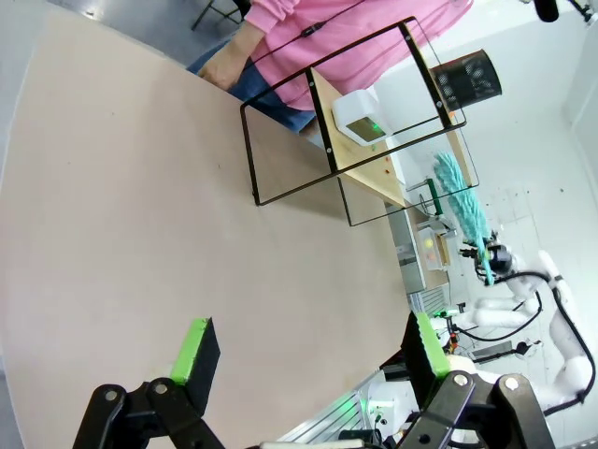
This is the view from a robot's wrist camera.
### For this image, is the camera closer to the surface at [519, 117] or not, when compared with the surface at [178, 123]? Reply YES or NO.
NO

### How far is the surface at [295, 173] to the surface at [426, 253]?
190.7 centimeters

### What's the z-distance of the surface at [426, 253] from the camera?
236.9 centimeters

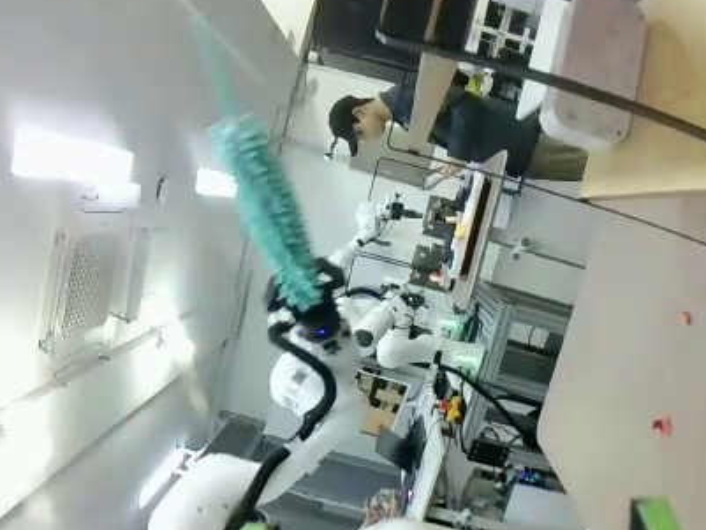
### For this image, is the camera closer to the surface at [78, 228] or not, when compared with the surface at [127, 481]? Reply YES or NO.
YES

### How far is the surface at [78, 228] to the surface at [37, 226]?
33.8 centimeters

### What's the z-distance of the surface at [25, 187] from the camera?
226.8 centimeters

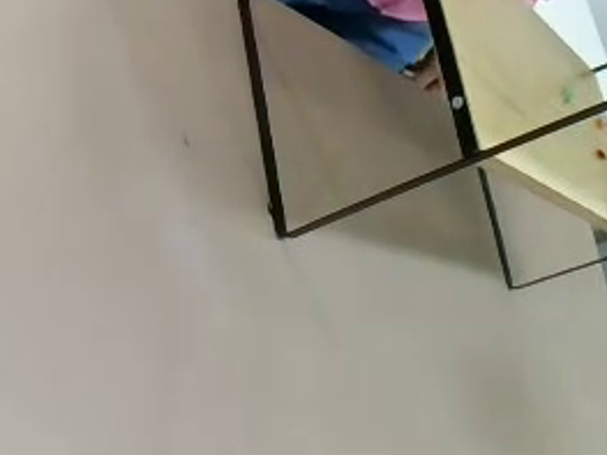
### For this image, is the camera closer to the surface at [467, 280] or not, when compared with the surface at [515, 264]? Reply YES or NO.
YES

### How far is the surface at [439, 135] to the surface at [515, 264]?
18.6 centimeters

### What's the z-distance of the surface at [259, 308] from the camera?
51.6 centimeters

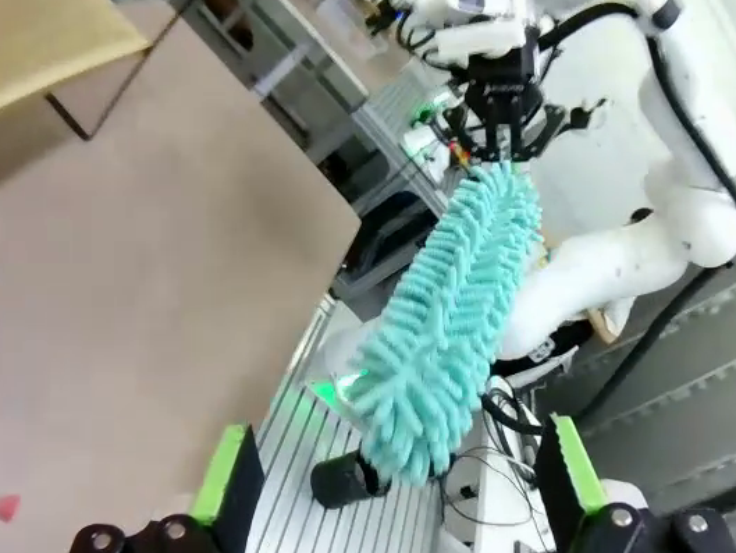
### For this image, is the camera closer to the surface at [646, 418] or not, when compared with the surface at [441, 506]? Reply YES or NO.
NO

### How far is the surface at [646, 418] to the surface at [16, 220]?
295.2 centimeters

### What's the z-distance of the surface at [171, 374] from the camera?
50.5 centimeters

